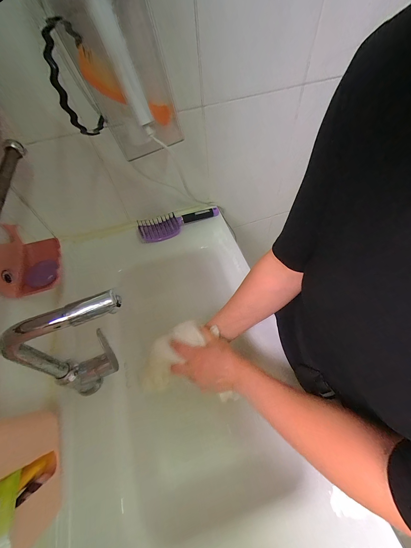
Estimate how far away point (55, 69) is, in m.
0.311
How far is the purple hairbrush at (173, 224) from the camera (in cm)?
66.8
